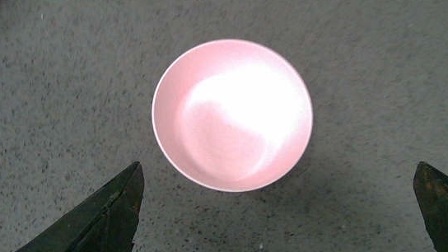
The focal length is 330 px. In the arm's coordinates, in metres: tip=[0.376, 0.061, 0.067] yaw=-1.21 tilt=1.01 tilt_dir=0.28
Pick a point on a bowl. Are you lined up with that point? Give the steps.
Bowl: at (233, 111)
Going straight down, the gripper lands at: (225, 229)
Gap right in the picture ≈ 0.004 m
Gap up in the picture ≈ 0.098 m
Picture right, in the arm's axes = (cos(yaw), sin(yaw)) = (cos(-1.21), sin(-1.21)) = (0.353, -0.936)
Picture up, in the arm's axes = (-sin(yaw), cos(yaw)) = (0.936, 0.353)
Move = gap right × picture right + gap up × picture up = 0.004 × (0.353, -0.936) + 0.098 × (0.936, 0.353) = (0.093, 0.031) m
Target = tip + move = (0.376, 0.061) + (0.093, 0.031) = (0.469, 0.092) m
Length of the move = √(0.093² + 0.031²) = 0.098 m
Lined up (within 0.02 m)? 0.098 ≥ 0.02, so no
